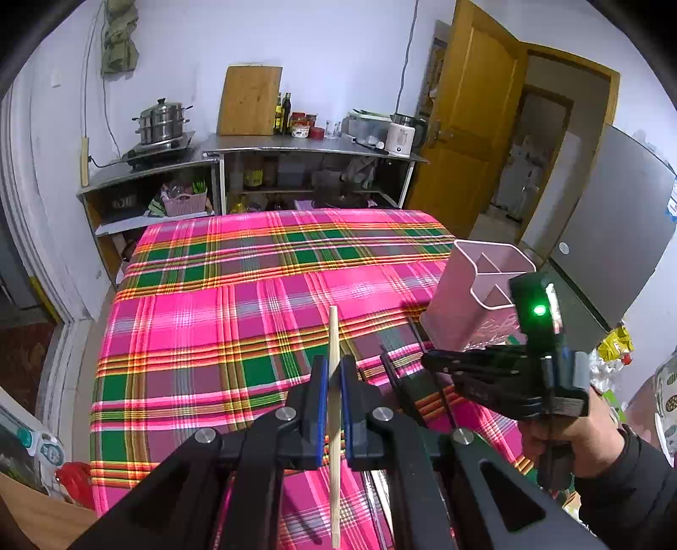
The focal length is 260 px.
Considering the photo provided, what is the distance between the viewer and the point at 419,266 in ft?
1.626

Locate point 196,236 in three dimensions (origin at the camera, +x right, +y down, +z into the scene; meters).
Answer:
(-0.283, -0.120, 0.466)

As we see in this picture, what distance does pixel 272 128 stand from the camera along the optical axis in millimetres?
1233

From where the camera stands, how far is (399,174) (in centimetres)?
145.8

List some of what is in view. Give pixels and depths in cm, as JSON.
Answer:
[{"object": "holder", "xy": [466, 296], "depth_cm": 29.0}]

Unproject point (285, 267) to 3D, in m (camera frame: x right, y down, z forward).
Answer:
(-0.084, -0.047, 0.429)

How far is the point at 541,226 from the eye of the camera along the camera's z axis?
87.70 inches

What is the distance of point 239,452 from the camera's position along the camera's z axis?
6.2 centimetres

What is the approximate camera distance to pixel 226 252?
441 mm

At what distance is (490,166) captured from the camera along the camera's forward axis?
1.595 m

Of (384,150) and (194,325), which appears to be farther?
(384,150)

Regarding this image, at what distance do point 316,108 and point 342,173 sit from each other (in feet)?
1.533

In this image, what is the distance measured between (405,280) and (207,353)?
346mm

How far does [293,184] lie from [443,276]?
1.390 m

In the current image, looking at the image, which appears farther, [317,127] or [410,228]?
[317,127]

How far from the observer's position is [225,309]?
1.131 ft

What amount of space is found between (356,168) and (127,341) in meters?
1.563

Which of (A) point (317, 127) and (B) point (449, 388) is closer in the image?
(B) point (449, 388)
